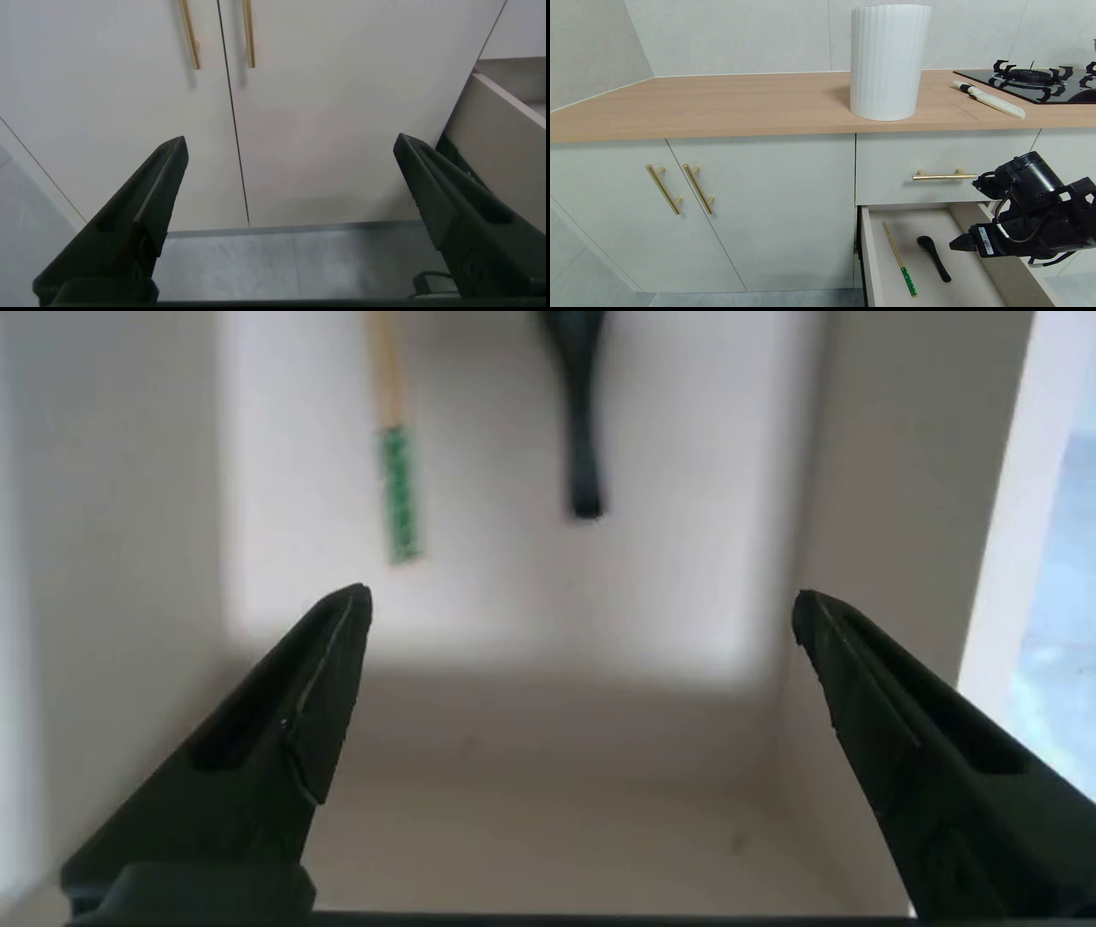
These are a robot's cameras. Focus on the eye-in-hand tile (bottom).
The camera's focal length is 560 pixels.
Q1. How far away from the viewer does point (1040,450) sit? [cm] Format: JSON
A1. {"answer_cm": 17.3}

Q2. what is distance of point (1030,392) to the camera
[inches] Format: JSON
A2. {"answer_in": 6.7}

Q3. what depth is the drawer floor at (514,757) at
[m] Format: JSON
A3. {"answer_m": 0.347}

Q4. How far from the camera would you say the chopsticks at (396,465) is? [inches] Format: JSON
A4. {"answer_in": 12.8}

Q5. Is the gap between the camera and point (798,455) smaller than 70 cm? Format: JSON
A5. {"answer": true}

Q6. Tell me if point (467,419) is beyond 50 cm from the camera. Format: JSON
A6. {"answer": false}

